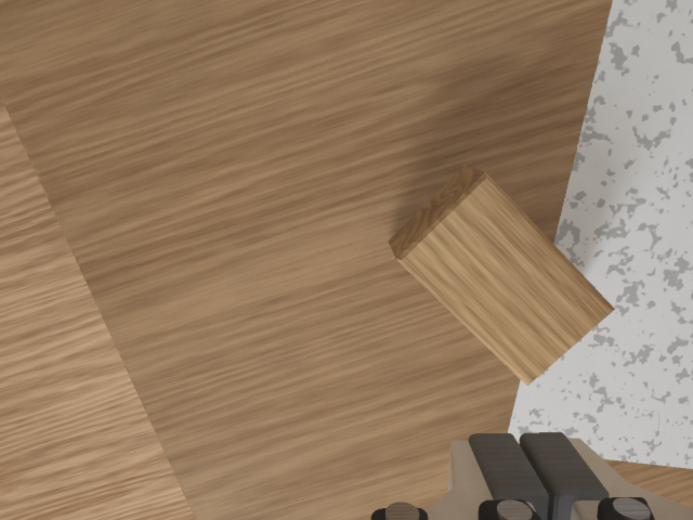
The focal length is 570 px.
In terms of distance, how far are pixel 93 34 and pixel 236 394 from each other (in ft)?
0.482

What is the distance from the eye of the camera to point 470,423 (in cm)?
24.4

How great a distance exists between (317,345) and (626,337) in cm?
12.8

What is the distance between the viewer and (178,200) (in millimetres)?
215

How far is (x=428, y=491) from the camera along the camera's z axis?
0.252m

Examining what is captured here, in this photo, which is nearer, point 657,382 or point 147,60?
point 147,60

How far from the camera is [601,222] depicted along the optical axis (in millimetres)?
223

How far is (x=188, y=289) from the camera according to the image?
225 millimetres

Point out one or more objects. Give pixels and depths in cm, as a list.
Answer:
- block (499,274): 19.5 cm

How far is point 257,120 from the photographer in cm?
20.9

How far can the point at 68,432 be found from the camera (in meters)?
1.076

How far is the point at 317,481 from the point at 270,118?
15.5 cm

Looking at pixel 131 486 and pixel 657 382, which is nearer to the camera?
pixel 657 382

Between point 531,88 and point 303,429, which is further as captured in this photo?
point 303,429

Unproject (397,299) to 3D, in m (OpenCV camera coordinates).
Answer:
(0.021, 0.016, 0.228)

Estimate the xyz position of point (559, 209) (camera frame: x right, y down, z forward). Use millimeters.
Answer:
(83, -20, 221)

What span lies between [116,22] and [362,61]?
8.7cm

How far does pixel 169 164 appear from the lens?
212 mm
